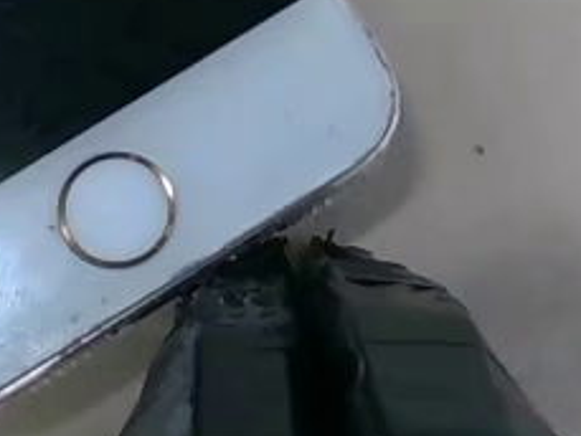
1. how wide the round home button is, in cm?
Maybe 1.0 centimeters.
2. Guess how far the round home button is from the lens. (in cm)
Approximately 9.2 centimeters.
